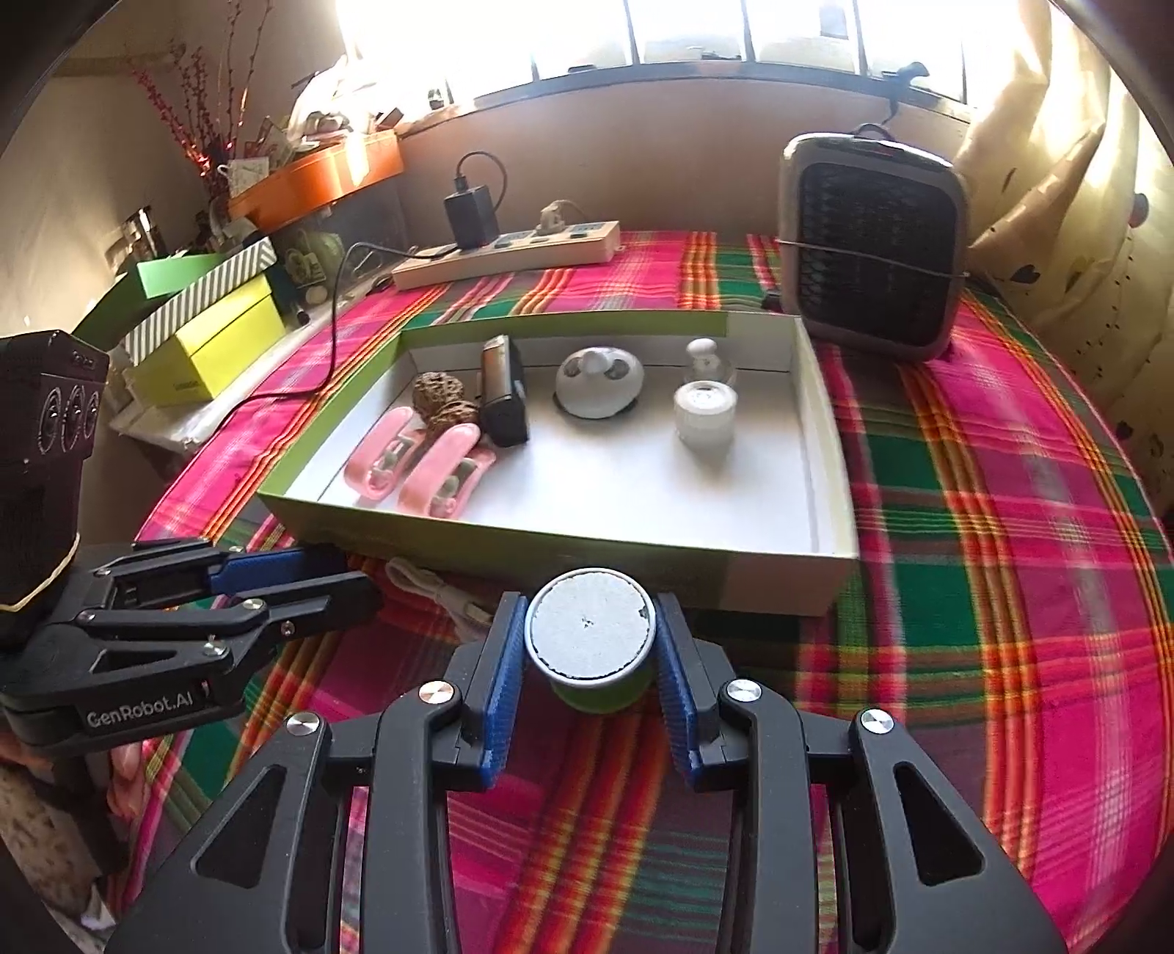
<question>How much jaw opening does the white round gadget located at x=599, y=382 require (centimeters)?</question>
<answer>Roughly 4.3 cm</answer>
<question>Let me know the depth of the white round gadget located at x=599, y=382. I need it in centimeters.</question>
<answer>Roughly 21.1 cm</answer>
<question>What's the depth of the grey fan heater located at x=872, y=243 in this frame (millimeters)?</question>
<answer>Roughly 180 mm</answer>
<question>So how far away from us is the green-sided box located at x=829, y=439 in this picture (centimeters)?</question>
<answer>Roughly 13.9 cm</answer>
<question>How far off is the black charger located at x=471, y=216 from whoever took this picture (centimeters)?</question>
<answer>Roughly 39.7 cm</answer>
